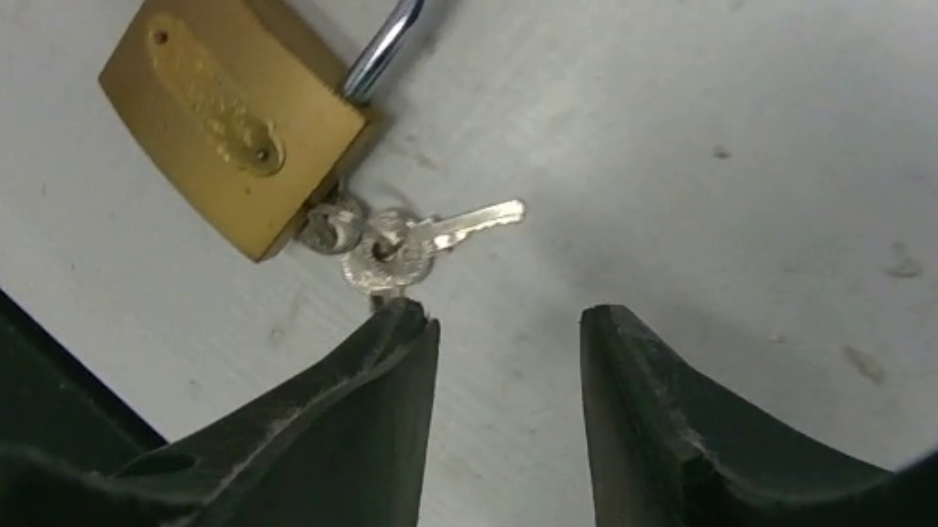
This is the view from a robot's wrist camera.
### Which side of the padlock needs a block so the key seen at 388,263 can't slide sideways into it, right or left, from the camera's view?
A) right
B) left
A) right

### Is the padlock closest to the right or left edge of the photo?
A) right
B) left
B) left

